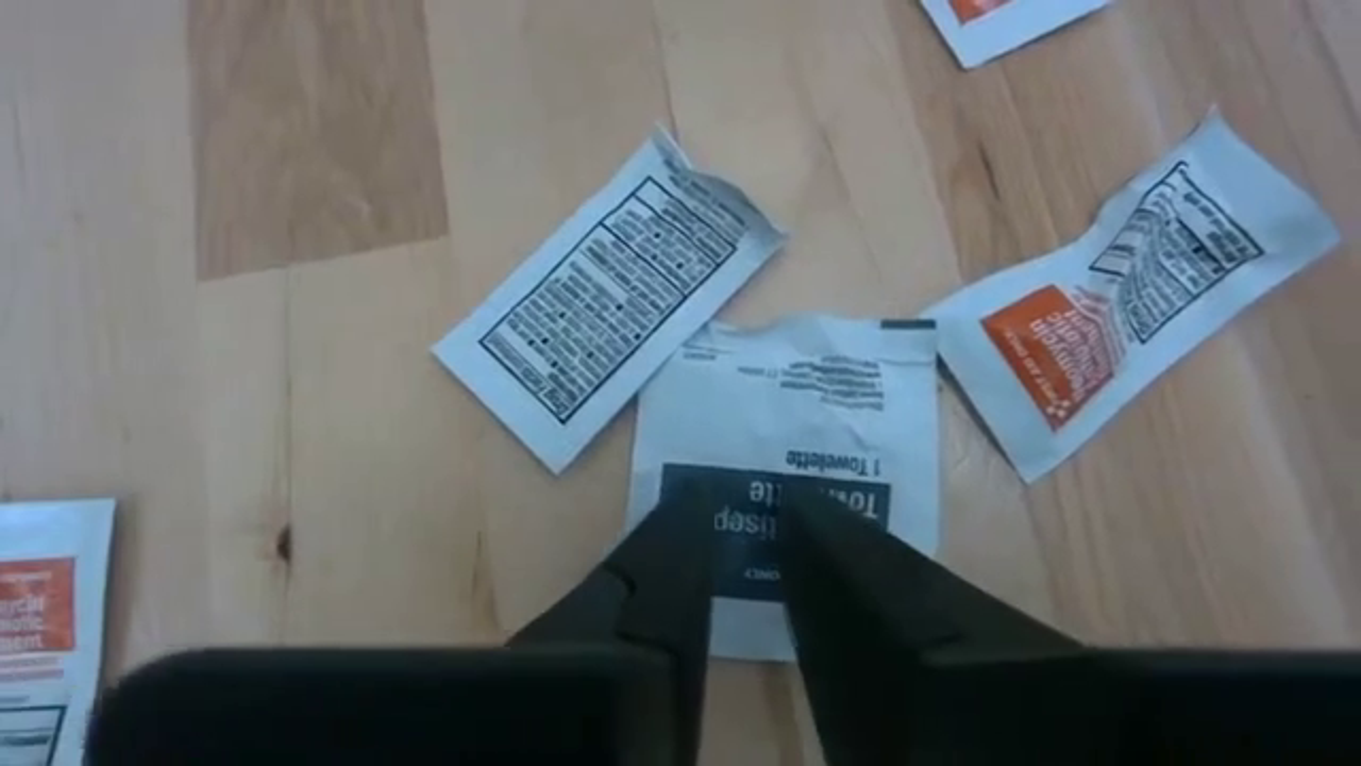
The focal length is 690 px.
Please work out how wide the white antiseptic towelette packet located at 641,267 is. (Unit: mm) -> Probably around 24 millimetres.
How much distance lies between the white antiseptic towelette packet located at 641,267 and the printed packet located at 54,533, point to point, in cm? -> Around 8.8 centimetres, point to point.
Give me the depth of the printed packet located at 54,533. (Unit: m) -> Somewhere near 0.094 metres.
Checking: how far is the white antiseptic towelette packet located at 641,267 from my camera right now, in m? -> I'd estimate 0.098 metres.
